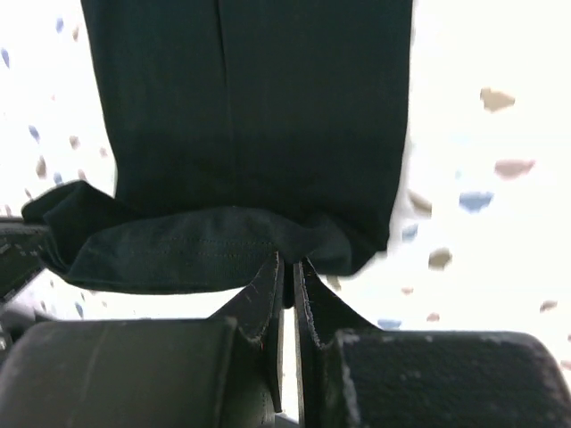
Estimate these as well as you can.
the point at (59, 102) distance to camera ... 32.0 centimetres
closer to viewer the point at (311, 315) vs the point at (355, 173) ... The point at (311, 315)
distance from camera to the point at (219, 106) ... 24.9 centimetres
